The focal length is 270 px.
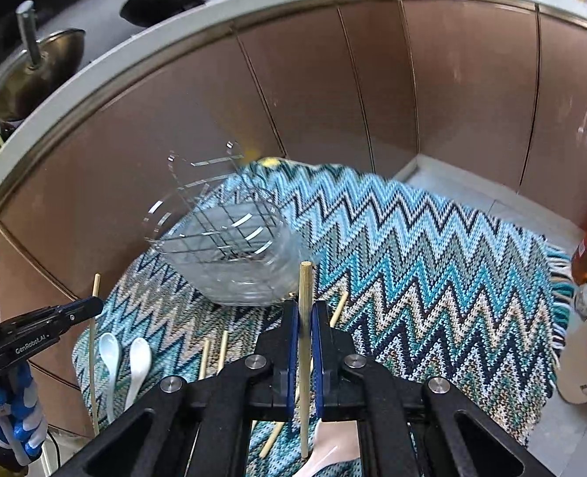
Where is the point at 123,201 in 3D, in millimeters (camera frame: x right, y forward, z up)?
(-307, 414, 66)

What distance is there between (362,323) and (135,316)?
333 millimetres

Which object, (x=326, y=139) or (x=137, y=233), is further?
(x=326, y=139)

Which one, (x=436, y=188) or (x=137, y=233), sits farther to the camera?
(x=436, y=188)

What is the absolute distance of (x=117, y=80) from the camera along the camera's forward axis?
0.312m

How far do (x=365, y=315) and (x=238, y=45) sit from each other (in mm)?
500

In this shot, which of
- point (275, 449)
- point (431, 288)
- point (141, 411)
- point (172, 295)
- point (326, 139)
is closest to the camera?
point (141, 411)

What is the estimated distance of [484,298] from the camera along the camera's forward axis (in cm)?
22.3

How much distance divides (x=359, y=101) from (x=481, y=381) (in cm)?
71.4

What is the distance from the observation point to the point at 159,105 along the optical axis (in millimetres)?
382

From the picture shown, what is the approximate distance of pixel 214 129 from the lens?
1.543ft

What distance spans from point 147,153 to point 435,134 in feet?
3.097

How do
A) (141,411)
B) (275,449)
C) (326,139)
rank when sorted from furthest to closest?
(326,139) → (275,449) → (141,411)

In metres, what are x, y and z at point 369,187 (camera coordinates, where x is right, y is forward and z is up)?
(0.109, 0.378, 0.074)

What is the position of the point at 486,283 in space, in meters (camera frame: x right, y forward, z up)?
(0.204, 0.231, -0.048)

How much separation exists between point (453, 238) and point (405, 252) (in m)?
0.065

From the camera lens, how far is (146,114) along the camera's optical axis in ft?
1.231

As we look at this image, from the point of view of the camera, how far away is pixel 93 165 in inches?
13.79

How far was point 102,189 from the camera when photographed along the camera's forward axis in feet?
1.241

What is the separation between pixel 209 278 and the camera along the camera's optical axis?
26.7 centimetres

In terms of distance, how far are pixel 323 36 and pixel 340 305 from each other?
591 millimetres

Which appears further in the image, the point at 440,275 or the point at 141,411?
the point at 440,275

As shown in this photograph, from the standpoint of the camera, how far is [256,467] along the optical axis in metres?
0.182
